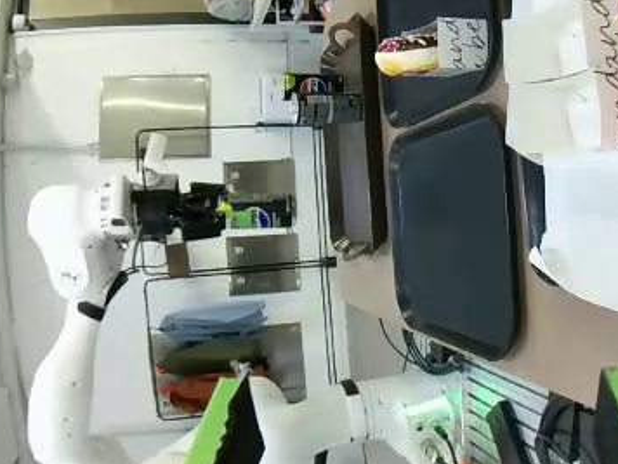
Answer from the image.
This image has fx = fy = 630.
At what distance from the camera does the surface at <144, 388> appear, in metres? Looks like 3.51 metres.
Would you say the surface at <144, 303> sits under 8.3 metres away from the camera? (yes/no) Yes
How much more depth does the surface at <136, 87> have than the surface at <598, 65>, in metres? Depth difference is 3.15 metres.
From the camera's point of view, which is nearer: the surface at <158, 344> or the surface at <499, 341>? The closer one is the surface at <499, 341>.
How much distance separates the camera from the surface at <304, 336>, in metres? Estimated at 3.57 metres.
